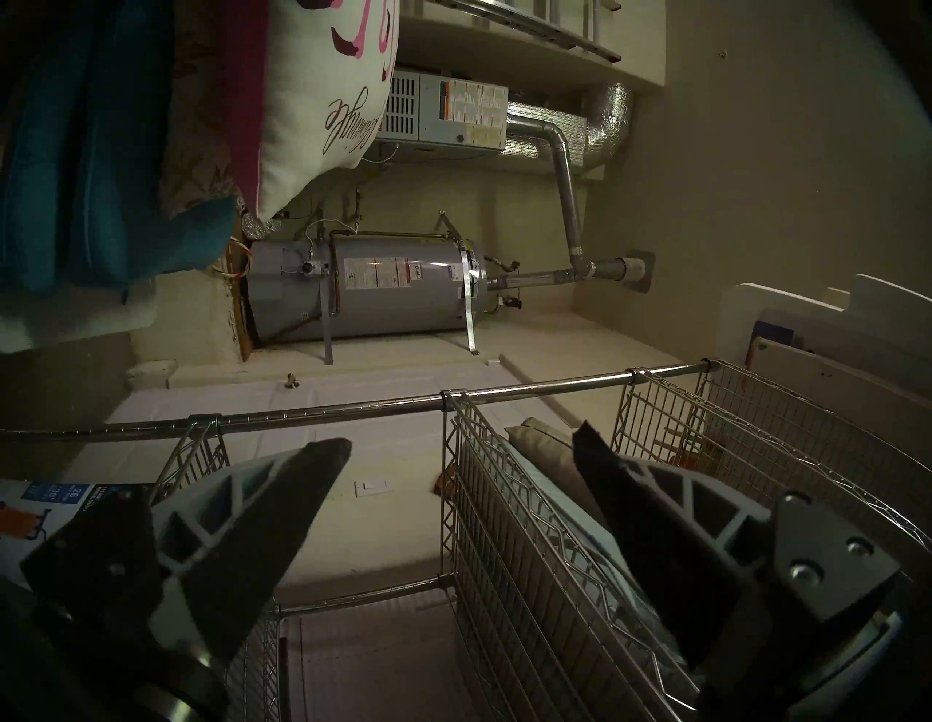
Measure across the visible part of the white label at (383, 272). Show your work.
True size ≈ 38.7 cm
Opposite edges: (344, 274), (411, 272)
Apparent size = sqrt((411 - 344)^2 + (274 - 272)^2) = 67 px
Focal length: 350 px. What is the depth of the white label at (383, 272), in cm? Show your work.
Distance from the camera = focal length * true size / apparent size = 350 * 38.7 / 67 = 202.2 cm
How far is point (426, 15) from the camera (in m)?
1.49
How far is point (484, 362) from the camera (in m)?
2.08
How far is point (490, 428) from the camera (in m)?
0.45
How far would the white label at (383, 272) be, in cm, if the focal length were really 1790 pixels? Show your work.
Distance from the camera = focal length * true size / apparent size = 1790 * 38.7 / 67 = 1033.9 cm
